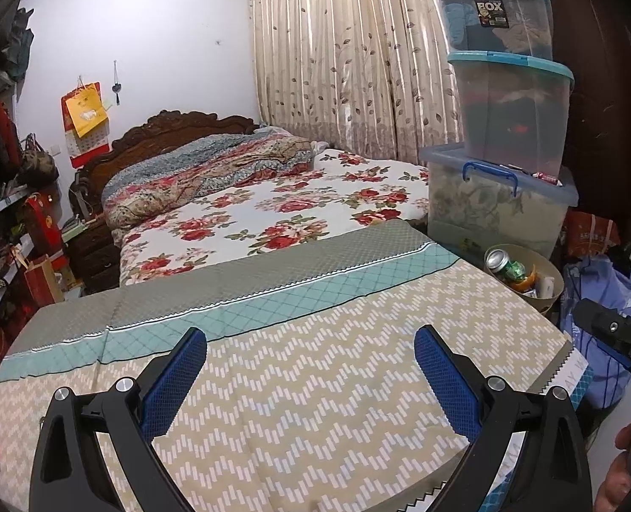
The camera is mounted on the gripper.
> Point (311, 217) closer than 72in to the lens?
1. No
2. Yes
2. Yes
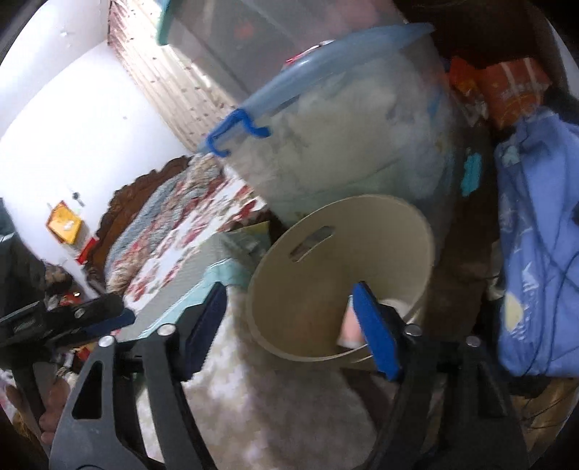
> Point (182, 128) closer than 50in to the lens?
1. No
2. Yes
1. No
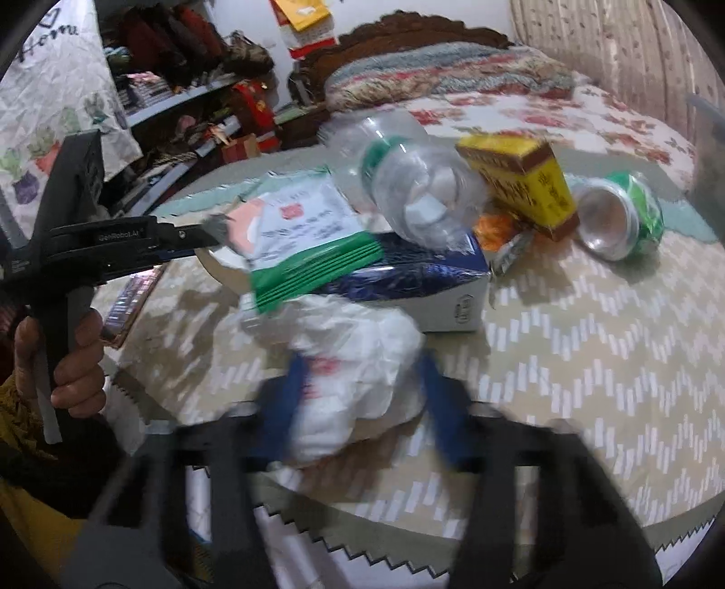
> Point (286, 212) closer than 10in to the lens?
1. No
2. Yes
2. Yes
